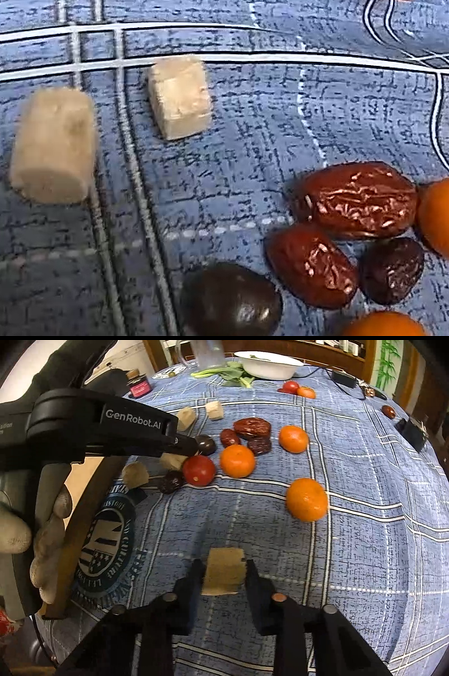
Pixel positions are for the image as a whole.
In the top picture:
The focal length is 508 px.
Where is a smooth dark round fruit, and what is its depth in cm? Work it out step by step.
Position in the image: (231, 306)
Endpoints: (183, 284), (275, 330)
Span in the image = sqrt((275 - 183)^2 + (330 - 284)^2) = 103 px
True span: about 3.0 cm
Distance = focal length * true span / span in the image = 508 * 3.0 / 103 = 14.8 cm
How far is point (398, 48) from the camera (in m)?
0.229
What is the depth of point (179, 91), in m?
0.158
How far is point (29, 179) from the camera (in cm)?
14.6
